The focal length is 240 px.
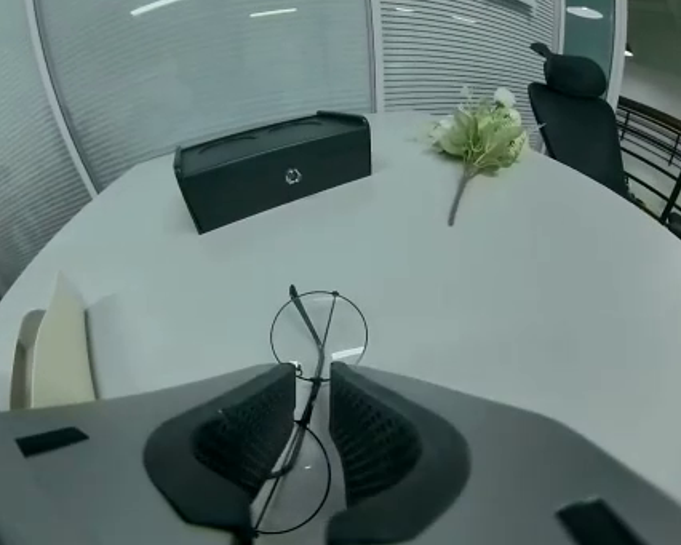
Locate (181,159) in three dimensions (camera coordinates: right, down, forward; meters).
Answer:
(-0.200, -0.142, 0.246)

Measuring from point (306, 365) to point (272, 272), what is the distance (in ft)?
0.288

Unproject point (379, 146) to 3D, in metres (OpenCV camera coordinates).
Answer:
(0.084, -0.252, 0.451)

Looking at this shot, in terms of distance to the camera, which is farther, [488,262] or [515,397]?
[488,262]

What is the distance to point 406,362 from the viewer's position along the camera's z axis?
14.3 centimetres

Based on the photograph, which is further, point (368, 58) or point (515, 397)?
point (368, 58)

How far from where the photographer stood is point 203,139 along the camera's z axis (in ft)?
2.231

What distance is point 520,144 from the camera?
1.069 ft

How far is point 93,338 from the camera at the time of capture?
0.149 meters

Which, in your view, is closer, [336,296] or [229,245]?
[336,296]

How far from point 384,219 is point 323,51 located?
2.572 ft

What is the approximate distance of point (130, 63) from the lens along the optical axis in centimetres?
42.8

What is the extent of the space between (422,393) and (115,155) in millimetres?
1071

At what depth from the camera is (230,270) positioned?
8.14 inches

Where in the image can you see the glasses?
(318, 333)

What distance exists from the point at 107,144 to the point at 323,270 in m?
0.979

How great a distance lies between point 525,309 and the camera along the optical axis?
0.162 meters

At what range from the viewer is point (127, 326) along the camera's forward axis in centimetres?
16.1
